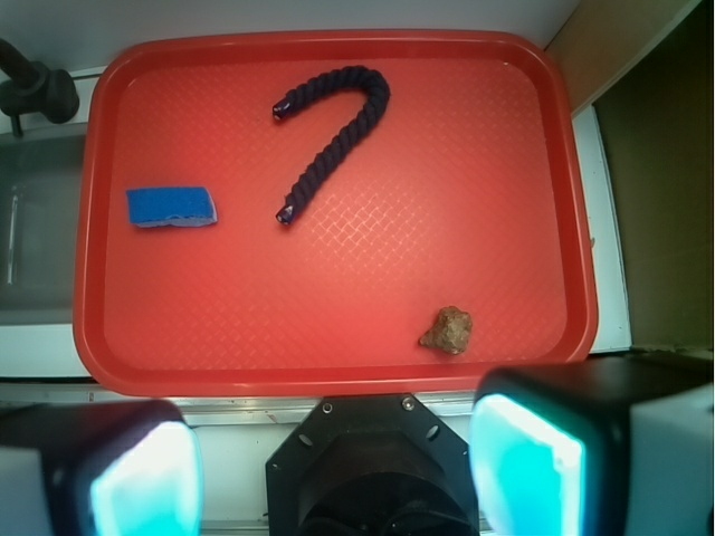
> How far does the camera sit from point [310, 160]?
a: 15.1 cm
b: 30.1 cm
b
> How far does the camera sit from point [430, 142]?
a: 117.2 cm
b: 15.4 cm
c: 30.3 cm
d: 59.6 cm
c
> How far does the camera sit from point [413, 226]?
a: 29.6 cm
b: 61.6 cm
a
> How far does the camera sit from point [541, 305]?
a: 9.7 cm
b: 29.1 cm
c: 50.4 cm
d: 16.8 cm
b
> How far does the camera sit from point [96, 350]?
a: 27.7 cm
b: 116.9 cm
c: 13.5 cm
d: 56.9 cm
a
> How far does the camera sit from point [431, 135]?
a: 15.5 cm
b: 7.9 cm
c: 4.0 cm
d: 30.4 cm
d
> What is the distance between point [479, 242] and point [541, 305], measured point to point?
a: 7.0 cm
b: 1.6 cm
c: 3.4 cm
a
